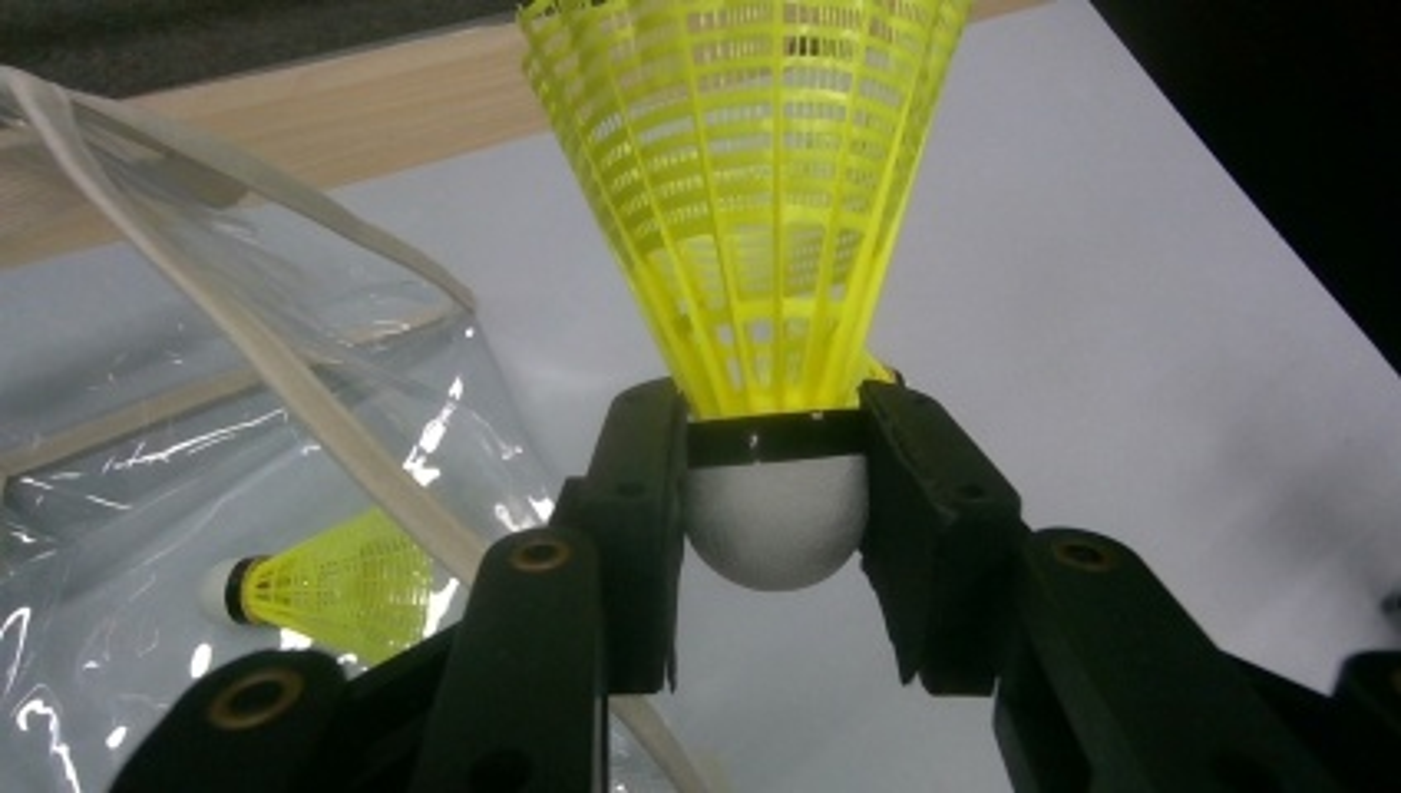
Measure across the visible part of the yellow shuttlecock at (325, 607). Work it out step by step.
Actual size ~ 4.5 cm
Edges: (302, 541), (341, 650)
Apparent size = sqrt((341 - 302)**2 + (650 - 541)**2) = 116 px
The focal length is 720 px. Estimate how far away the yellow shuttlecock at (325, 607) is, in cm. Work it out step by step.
Distance from the camera = focal length * actual size / apparent size = 720 * 4.5 / 116 = 27.9 cm
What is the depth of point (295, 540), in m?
0.30
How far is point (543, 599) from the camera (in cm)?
6.3
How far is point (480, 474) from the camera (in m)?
0.33
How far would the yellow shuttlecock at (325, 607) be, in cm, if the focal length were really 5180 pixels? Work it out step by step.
Distance from the camera = focal length * actual size / apparent size = 5180 * 4.5 / 116 = 200.9 cm
